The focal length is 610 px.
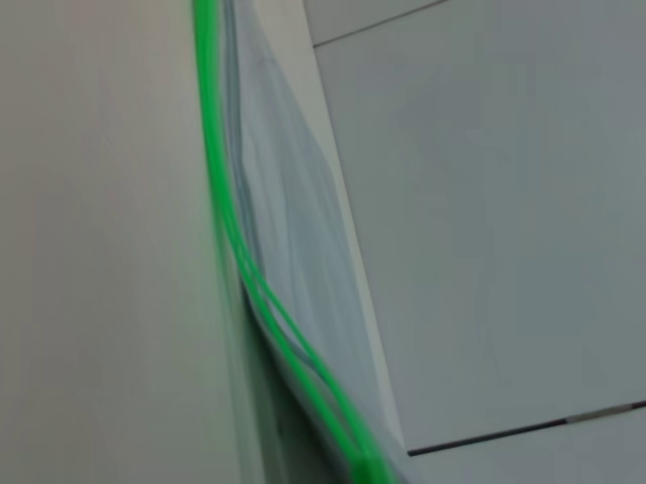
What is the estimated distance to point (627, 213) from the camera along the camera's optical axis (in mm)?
419

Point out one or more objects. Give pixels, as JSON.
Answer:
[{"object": "zipper", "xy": [219, 179]}]

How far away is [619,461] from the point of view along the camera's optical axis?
38.4 centimetres

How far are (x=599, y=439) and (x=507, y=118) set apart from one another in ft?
0.75

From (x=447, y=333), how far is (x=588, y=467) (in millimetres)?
118

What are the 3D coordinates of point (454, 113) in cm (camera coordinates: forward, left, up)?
(46.2, -9.4, 9.8)

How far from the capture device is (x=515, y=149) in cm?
44.2

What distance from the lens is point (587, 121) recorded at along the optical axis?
17.35 inches

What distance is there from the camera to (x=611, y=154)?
0.43 metres

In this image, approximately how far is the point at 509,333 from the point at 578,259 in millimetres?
69

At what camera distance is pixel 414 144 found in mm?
460

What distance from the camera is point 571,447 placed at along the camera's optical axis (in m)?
0.39

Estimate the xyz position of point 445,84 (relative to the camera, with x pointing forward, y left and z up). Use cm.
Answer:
(47.6, -9.0, 12.4)

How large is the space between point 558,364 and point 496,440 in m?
0.06

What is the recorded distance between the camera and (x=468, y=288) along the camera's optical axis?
1.388 feet
